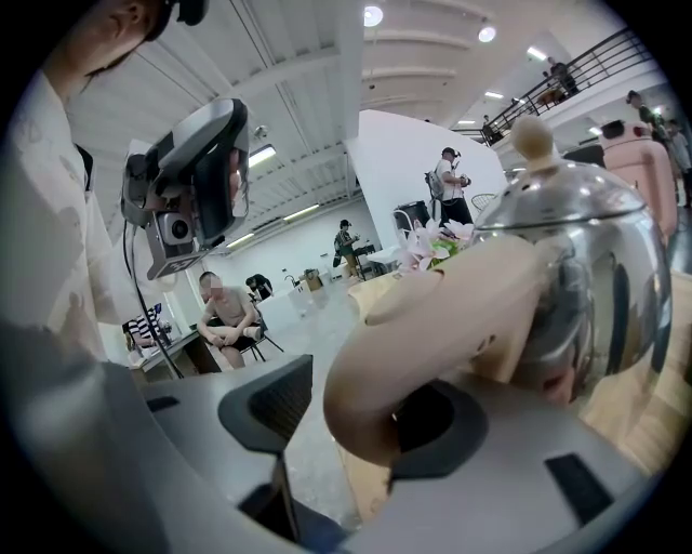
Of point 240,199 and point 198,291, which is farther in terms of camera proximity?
point 198,291

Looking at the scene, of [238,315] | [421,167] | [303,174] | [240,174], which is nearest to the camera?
[240,174]

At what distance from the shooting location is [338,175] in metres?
3.73

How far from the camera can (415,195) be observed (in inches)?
104.29

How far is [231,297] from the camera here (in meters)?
1.54

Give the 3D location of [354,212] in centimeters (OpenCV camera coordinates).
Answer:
(15.0, -194.2, 481.3)

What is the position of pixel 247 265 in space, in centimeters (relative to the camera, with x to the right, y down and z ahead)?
(-328.2, -33.3, 475.1)

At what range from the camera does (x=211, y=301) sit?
4.747 feet

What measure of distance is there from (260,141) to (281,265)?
3.57 metres

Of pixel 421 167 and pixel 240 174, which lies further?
pixel 421 167

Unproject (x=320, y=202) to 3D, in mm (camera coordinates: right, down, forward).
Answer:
(-826, -2111, 4447)

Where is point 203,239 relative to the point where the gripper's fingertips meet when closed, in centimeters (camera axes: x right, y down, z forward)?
(-15.0, -9.2, 3.4)

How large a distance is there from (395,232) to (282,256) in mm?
3556

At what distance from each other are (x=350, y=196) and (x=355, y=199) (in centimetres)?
19.4

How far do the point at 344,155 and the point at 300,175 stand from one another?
109.0 centimetres

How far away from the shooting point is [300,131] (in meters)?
1.88

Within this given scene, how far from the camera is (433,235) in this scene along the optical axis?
27.5 centimetres

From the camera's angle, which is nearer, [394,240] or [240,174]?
[240,174]

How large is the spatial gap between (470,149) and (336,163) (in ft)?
10.02

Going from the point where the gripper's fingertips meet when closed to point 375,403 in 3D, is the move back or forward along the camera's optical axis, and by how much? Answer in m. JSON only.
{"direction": "back", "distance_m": 0.049}

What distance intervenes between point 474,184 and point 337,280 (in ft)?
14.27

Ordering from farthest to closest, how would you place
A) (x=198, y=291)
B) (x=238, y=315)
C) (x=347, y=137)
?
(x=198, y=291), (x=347, y=137), (x=238, y=315)

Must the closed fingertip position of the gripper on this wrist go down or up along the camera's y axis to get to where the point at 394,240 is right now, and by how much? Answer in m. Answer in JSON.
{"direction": "up", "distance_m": 0.649}

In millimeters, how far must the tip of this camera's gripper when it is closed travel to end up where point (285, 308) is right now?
3622

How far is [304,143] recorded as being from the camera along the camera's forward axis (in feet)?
7.16

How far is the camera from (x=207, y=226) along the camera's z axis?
0.13 meters

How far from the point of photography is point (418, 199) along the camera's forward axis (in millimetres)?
2658
